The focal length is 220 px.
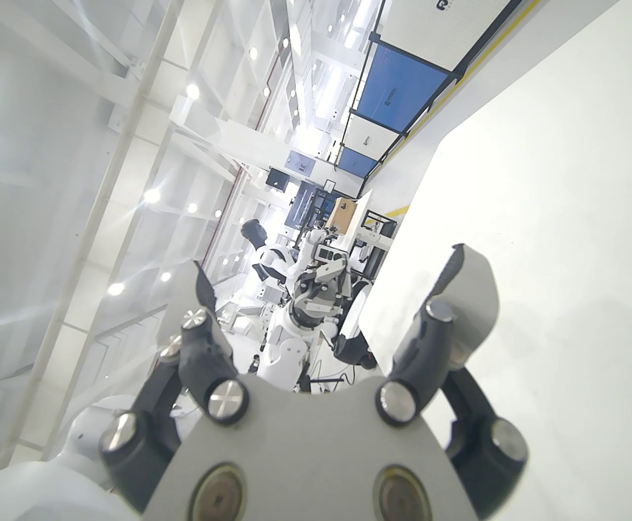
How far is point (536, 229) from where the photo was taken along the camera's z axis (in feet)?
0.80

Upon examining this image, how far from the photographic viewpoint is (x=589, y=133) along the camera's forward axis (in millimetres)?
227

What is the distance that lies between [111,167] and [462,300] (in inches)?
152.07

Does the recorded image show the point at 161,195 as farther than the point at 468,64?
Yes

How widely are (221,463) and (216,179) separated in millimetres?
5313

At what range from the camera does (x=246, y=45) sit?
369.0 centimetres

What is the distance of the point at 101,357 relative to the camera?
10.873ft

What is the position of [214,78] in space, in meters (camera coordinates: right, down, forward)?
(-1.865, -2.606, 3.463)

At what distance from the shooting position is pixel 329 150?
5.63m

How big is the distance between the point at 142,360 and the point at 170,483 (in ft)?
18.11

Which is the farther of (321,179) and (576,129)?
(321,179)

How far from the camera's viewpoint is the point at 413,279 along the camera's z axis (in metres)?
0.46

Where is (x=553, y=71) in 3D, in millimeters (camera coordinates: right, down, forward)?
(311, -243, 308)

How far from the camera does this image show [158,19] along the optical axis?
270.2 centimetres

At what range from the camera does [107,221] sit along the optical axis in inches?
110.76

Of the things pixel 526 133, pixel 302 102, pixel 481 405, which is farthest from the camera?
pixel 302 102

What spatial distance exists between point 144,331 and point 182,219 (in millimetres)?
2108

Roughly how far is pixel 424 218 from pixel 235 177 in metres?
5.45

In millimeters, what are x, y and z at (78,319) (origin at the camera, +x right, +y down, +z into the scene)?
(-3302, 985, 2852)

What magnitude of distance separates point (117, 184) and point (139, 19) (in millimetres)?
1950

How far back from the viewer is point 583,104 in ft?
0.80

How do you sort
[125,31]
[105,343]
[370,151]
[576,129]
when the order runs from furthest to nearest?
[370,151] > [105,343] > [125,31] > [576,129]
